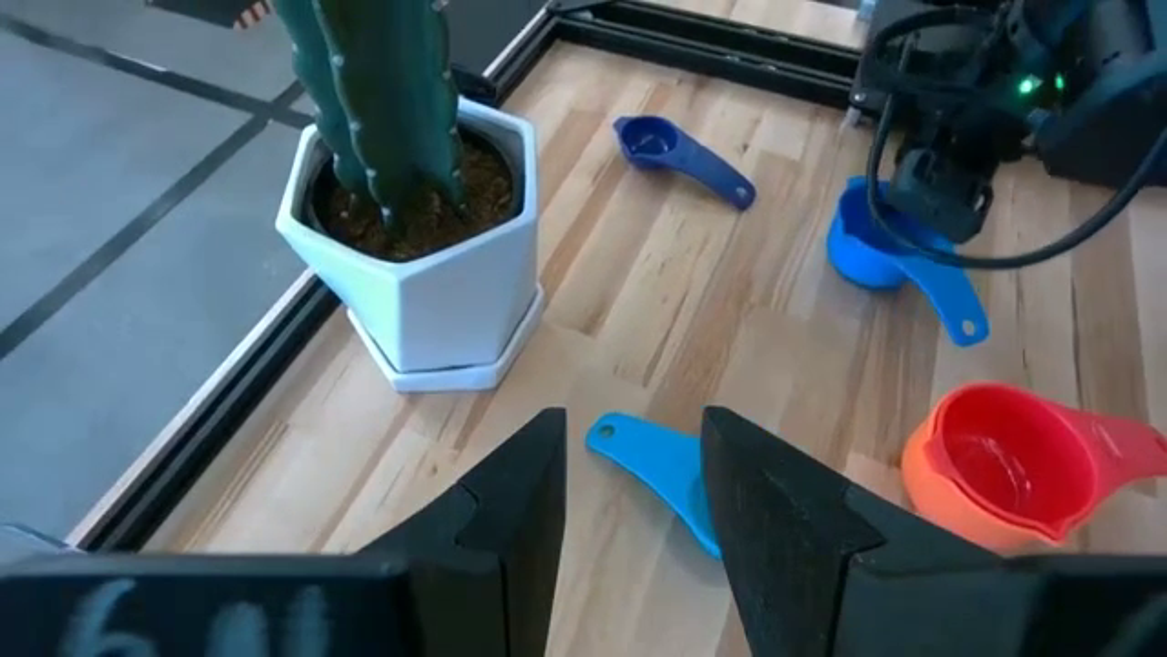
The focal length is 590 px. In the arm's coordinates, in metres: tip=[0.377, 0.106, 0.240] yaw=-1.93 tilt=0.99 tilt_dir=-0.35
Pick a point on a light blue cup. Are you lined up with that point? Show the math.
Light blue cup: pixel (659, 469)
Where the gripper would land, going straight down: (616, 654)
Gap right in the picture ≈ 0.027 m
Gap up in the picture ≈ 0.090 m
Picture right, in the arm's axes = (cos(yaw), sin(yaw)) = (cos(-1.93), sin(-1.93)) = (-0.352, -0.936)
Picture up, in the arm's axes = (-sin(yaw), cos(yaw)) = (0.936, -0.352)
Move = gap right × picture right + gap up × picture up = 0.027 × (-0.352, -0.936) + 0.090 × (0.936, -0.352) = (0.075, -0.057) m
New position = tip + move = (0.377, 0.106) + (0.075, -0.057) = (0.452, 0.049) m
Length of the move = √(0.075² + (-0.057)²) = 0.094 m
Lined up (within 0.02 m)? 0.094 ≥ 0.02, so no
